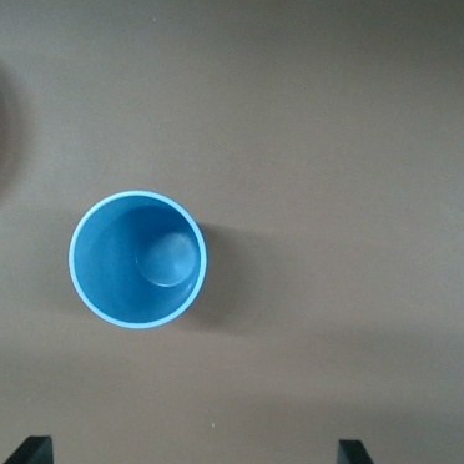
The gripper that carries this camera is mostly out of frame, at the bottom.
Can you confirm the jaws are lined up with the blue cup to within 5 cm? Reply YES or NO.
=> NO.
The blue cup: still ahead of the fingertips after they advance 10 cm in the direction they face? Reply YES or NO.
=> YES.
